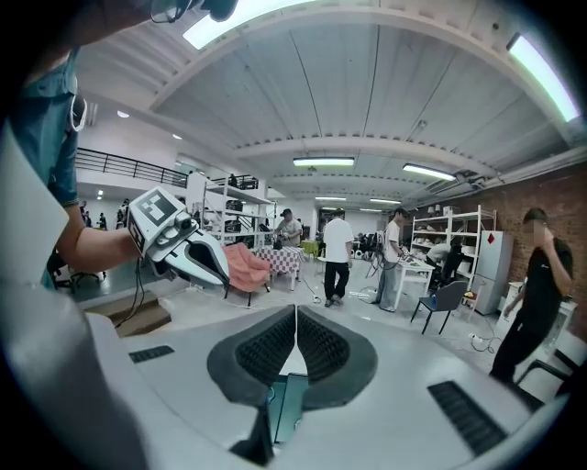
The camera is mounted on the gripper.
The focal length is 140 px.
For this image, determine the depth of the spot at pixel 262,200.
3.65 m.
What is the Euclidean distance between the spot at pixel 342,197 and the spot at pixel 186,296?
5.66 m.
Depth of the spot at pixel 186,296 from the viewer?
1.96 m.
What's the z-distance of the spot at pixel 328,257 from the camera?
2.21 m.
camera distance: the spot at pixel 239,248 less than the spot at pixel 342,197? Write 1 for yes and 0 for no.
1
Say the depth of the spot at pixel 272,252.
2.81 m.
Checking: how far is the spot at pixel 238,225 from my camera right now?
2.98 m.
